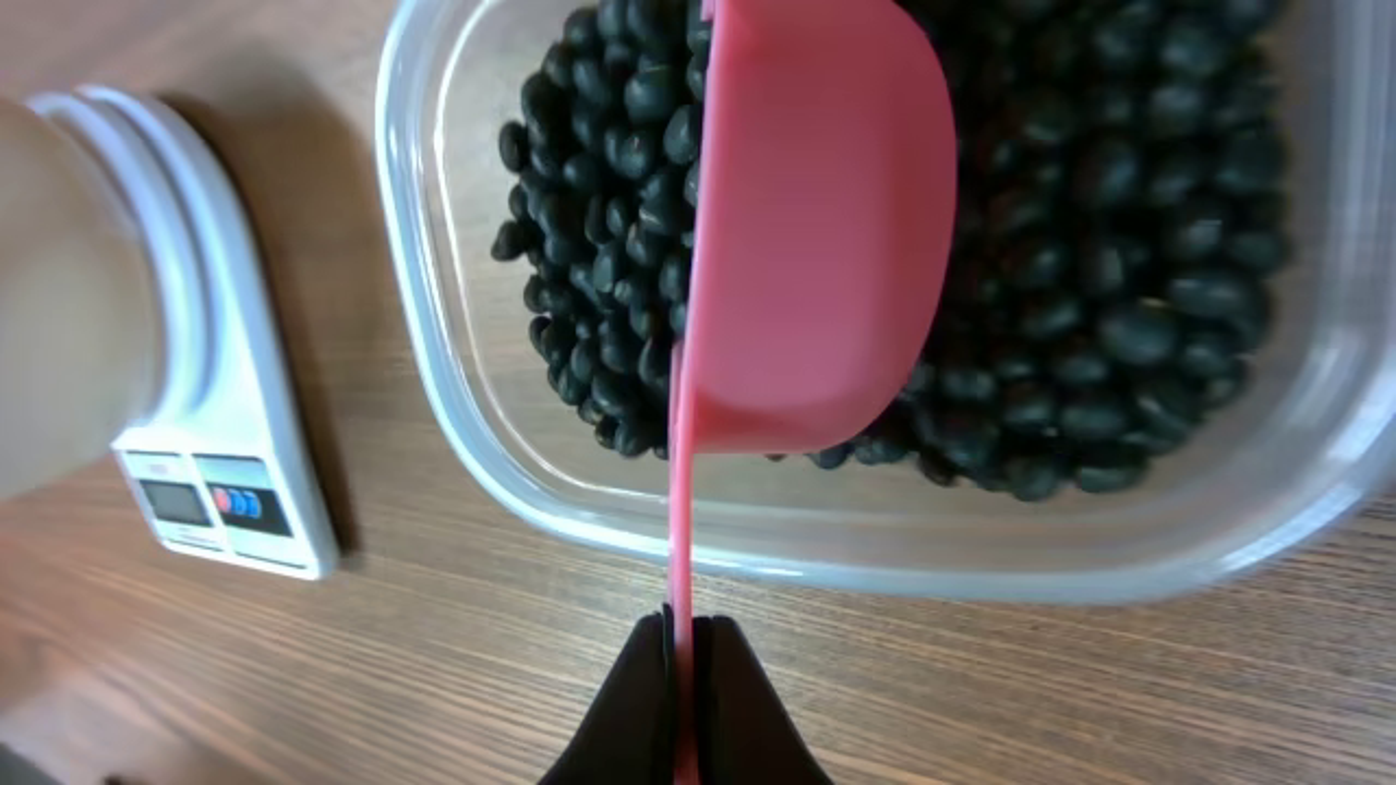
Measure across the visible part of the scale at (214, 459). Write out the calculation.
Real size ≈ 21.7 cm
Edge pixels: (114, 91), (243, 566)
Apparent size = √((243 − 114)² + (566 − 91)²) = 492 px
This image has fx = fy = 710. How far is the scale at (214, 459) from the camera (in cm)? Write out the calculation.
Distance from the camera = focal length × real size / apparent size = 710 × 21.7 / 492 = 31.3 cm
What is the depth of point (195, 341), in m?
0.282
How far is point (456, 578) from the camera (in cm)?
28.7
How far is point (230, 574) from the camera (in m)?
0.392
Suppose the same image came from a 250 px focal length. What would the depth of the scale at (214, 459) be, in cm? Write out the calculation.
Distance from the camera = focal length × real size / apparent size = 250 × 21.7 / 492 = 11.0 cm
